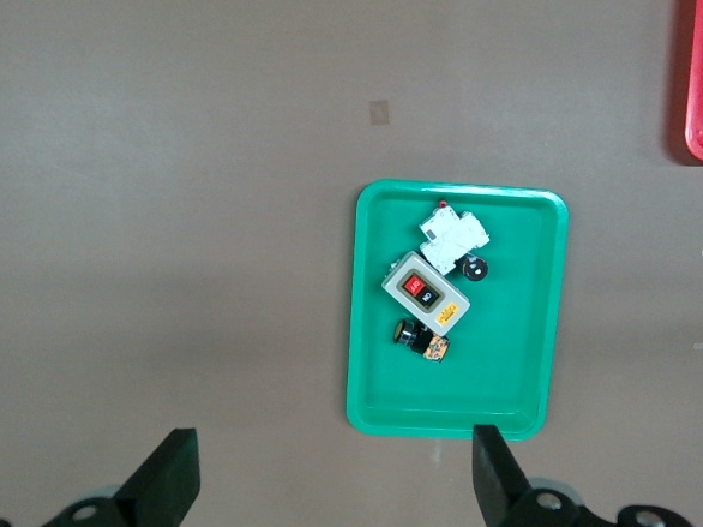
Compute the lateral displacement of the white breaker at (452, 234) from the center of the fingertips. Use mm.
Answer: right 114
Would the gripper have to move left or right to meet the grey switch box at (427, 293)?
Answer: right
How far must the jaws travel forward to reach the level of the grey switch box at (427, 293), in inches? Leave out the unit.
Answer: 15.6
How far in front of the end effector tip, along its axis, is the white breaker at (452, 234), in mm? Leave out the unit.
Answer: 408
